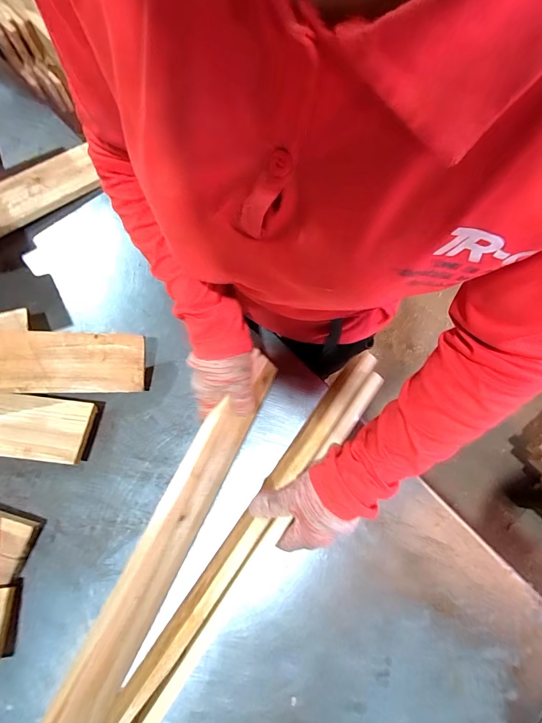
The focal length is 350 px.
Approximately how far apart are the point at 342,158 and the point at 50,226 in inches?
23.41

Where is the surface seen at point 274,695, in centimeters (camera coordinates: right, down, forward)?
(0.5, 38.1, 40.7)

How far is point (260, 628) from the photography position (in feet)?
1.399

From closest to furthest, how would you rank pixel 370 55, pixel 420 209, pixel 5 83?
pixel 370 55 → pixel 420 209 → pixel 5 83

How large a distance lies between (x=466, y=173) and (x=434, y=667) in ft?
1.720

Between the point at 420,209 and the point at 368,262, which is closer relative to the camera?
the point at 420,209

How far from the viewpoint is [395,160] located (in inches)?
6.36

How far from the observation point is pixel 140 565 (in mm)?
381

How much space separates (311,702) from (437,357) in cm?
41.5

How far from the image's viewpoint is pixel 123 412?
20.09 inches

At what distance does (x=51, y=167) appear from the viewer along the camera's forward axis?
606 millimetres

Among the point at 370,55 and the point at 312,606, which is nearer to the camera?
the point at 370,55

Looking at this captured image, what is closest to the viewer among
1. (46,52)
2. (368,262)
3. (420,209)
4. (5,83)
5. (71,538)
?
(420,209)

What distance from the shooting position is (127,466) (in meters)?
0.488

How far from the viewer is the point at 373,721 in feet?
1.302

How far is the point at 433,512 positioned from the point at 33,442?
52.9 cm

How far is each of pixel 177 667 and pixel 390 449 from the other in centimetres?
29.9

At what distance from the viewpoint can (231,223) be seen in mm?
210

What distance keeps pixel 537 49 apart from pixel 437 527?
1.603 feet

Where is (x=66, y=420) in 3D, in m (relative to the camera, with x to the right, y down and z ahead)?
(-0.265, 0.077, 0.470)

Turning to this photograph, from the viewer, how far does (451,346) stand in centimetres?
32.7

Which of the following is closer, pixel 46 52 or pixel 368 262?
pixel 368 262

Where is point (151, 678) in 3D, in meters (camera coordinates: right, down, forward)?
(-0.116, 0.309, 0.351)
